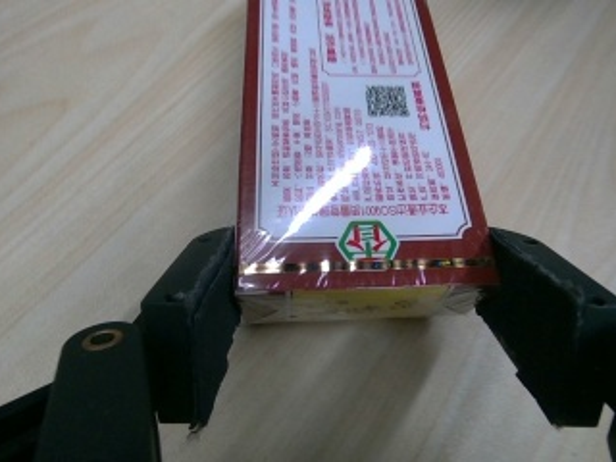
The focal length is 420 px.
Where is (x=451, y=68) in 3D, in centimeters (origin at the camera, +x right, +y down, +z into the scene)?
(5.6, -6.3, 15.9)

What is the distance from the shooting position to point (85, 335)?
0.065 metres

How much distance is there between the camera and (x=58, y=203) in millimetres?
129

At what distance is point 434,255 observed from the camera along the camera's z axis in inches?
3.18

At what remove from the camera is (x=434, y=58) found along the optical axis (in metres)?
0.104

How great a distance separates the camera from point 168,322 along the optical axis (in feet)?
0.215

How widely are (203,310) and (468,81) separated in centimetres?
13.7

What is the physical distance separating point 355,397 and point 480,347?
0.129ft

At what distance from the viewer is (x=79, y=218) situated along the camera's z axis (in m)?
0.128

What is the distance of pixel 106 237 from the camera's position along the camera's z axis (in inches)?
4.96

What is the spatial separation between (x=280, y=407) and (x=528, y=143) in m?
0.123

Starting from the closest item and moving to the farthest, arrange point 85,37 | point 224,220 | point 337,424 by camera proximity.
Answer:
point 337,424 < point 224,220 < point 85,37

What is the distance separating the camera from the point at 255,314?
0.298 feet

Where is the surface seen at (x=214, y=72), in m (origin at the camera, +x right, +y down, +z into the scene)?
(-0.033, -0.057, 0.152)

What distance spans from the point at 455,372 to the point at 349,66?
8.7 cm

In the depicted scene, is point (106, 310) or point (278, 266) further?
point (106, 310)

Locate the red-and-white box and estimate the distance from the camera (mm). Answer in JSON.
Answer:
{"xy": [355, 135], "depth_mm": 93}

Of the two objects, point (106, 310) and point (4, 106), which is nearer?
point (106, 310)
